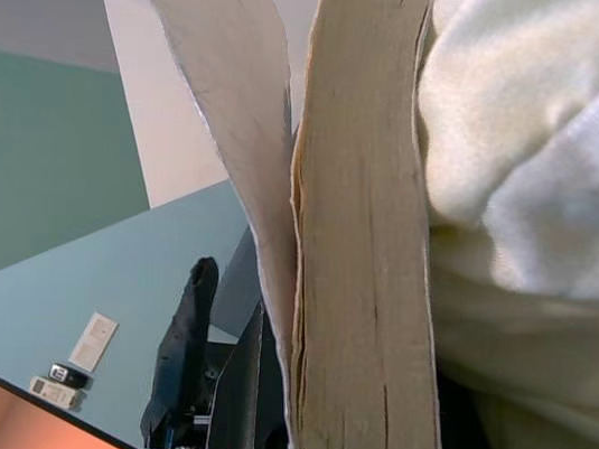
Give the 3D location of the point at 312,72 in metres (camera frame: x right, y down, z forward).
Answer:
(0.002, -0.023, 0.067)

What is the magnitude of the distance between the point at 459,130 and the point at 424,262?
0.020m

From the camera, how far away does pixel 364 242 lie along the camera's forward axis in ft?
0.207

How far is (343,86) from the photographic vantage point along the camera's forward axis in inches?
2.67

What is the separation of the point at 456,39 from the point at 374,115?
0.056 feet

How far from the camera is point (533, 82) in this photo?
0.206ft

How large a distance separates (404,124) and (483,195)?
1.5cm

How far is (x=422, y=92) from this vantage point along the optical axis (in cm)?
7.0

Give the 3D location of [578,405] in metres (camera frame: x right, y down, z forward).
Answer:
(0.044, 0.029, 0.073)

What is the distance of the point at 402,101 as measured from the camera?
6.8 cm

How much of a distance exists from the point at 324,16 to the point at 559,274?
0.171 ft

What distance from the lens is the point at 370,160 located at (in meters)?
0.065

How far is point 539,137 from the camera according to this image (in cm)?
6.2

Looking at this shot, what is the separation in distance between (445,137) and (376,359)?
0.033m

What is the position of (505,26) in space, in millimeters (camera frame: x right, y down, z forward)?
(30, -28, 66)

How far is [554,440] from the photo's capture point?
7.4cm

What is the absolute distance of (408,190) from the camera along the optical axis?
0.064m

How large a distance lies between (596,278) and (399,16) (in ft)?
0.161
